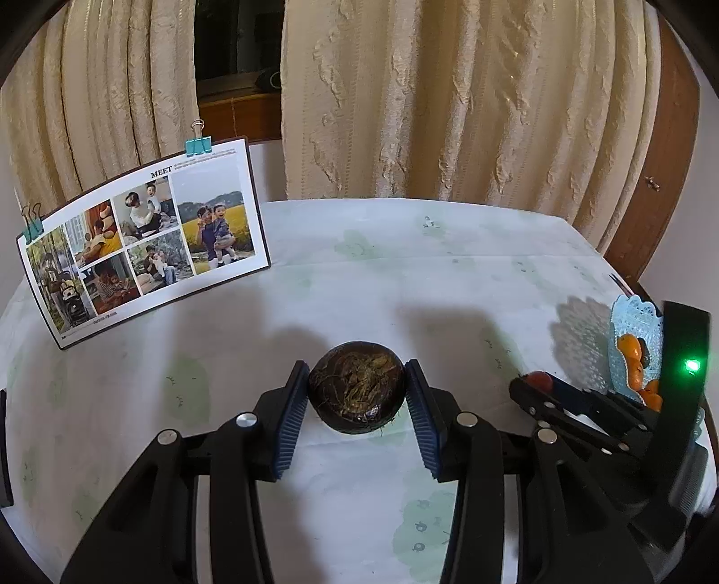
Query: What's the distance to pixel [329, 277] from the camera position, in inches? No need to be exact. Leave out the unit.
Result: 11
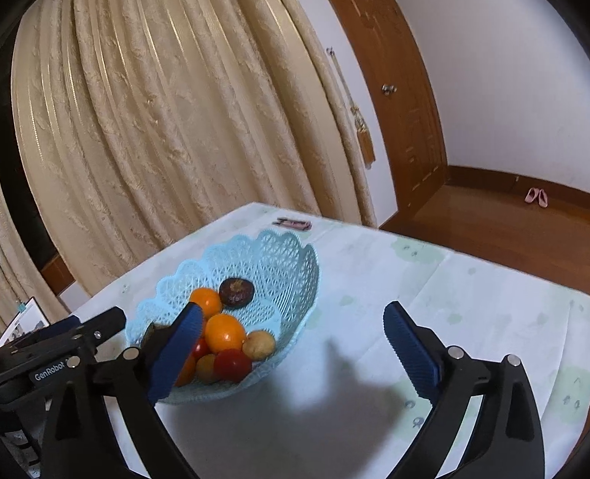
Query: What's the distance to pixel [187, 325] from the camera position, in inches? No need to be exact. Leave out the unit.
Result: 4
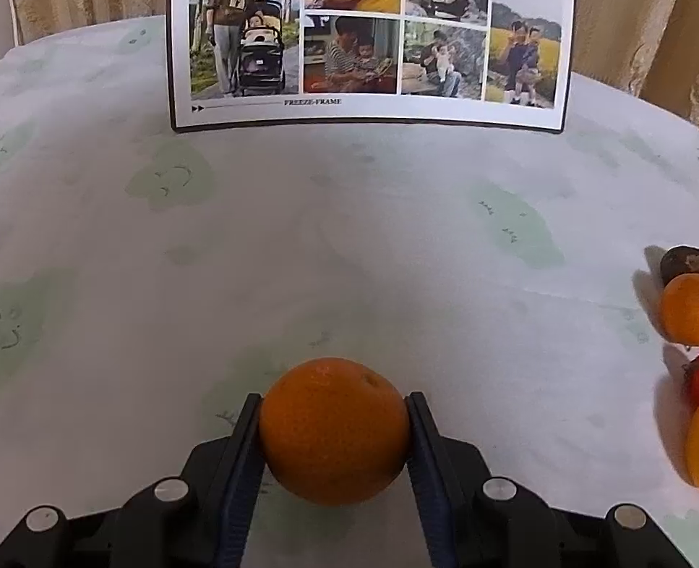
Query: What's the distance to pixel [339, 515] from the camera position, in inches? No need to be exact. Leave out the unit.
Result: 5
